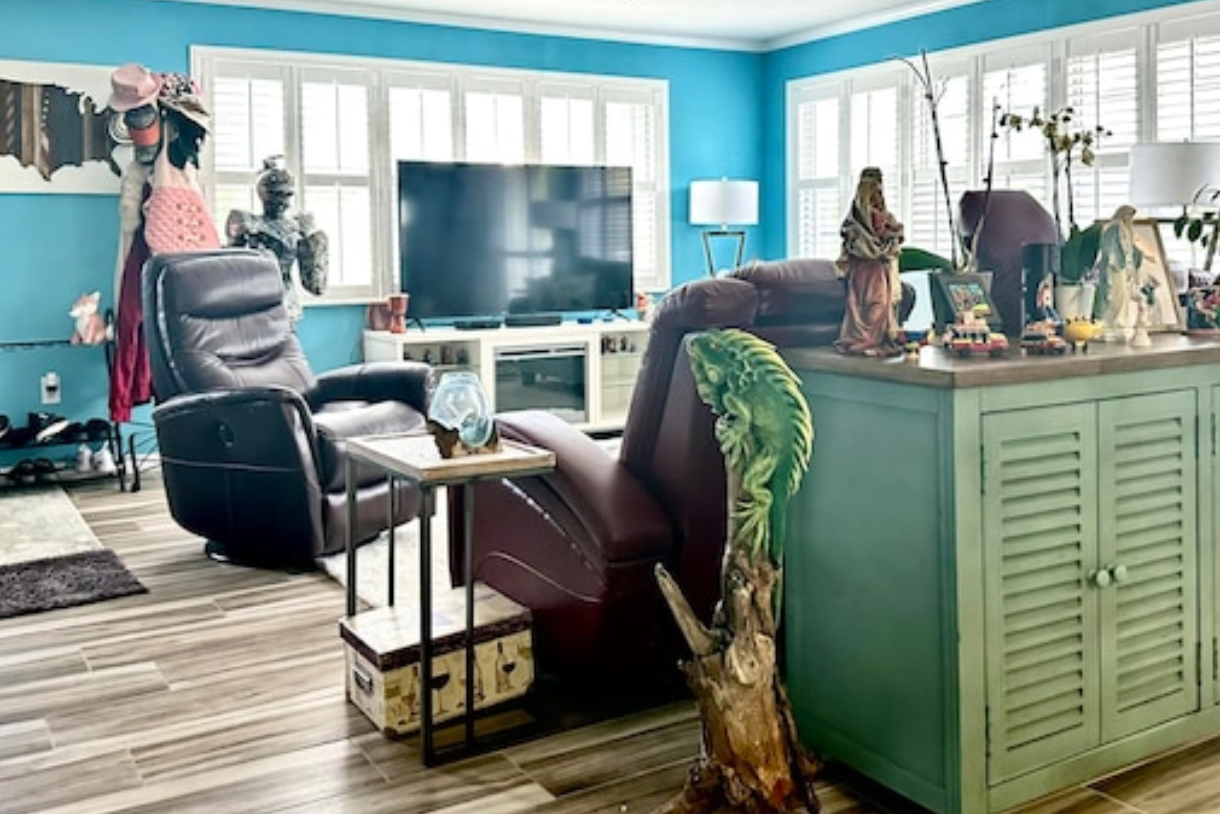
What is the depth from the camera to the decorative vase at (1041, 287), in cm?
272.7
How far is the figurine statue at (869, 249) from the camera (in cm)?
252.9
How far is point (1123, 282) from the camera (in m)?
2.715
